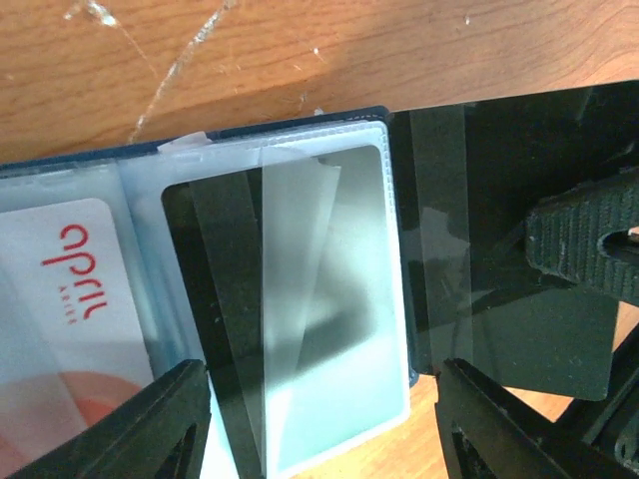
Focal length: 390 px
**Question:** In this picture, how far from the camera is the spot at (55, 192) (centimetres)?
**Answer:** 7.4

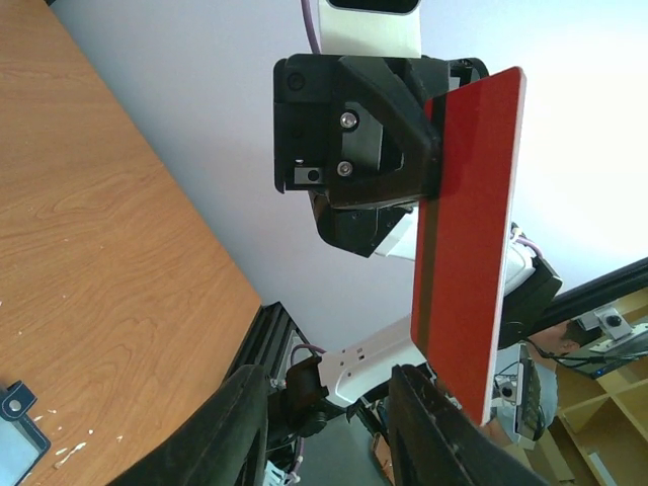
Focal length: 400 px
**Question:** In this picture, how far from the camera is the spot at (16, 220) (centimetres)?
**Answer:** 41.9

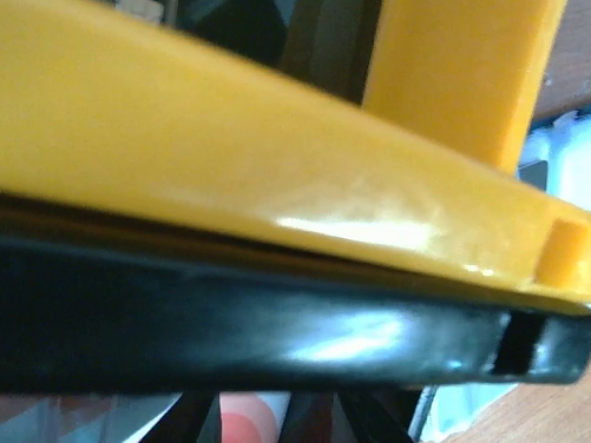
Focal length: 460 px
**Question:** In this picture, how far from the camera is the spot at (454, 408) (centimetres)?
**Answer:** 16.1

